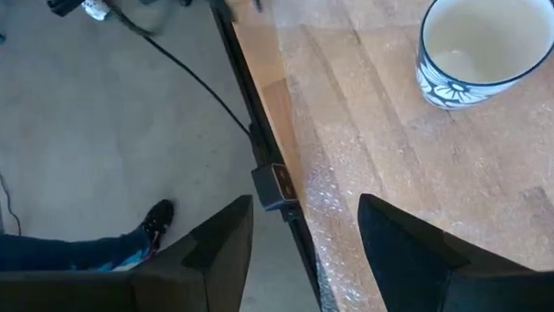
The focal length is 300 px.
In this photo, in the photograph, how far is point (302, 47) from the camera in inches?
14.51

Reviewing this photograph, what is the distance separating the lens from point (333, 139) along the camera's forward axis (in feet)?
1.120

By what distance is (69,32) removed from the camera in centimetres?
169.6

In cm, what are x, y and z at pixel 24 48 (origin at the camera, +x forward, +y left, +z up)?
(180.3, 152.8, 64.7)

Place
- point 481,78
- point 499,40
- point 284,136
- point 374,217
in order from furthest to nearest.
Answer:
point 284,136 > point 481,78 > point 499,40 > point 374,217

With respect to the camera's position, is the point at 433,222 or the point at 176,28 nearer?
the point at 433,222

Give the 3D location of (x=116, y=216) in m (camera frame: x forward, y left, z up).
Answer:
(1.411, 0.764, -0.287)

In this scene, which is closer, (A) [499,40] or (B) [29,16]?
(A) [499,40]

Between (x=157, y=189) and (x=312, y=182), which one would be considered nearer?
(x=312, y=182)

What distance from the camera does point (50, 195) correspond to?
1.570 m

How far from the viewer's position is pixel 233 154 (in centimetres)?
126.4

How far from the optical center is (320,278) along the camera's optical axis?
1.070 ft

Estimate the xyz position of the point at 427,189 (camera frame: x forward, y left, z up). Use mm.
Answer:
(302, -155, -35)

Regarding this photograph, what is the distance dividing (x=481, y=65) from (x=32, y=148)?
2.092 metres

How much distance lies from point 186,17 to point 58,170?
1.043m

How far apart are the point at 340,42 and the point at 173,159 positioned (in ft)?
3.780

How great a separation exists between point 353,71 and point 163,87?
127.9 cm

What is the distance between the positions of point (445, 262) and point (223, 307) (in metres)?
0.050

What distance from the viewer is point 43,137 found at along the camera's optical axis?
164.7 cm

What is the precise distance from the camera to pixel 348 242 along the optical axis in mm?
322

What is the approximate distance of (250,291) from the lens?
1.150 metres

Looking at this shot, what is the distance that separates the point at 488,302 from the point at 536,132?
12.43 inches

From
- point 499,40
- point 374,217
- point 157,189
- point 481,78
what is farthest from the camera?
point 157,189
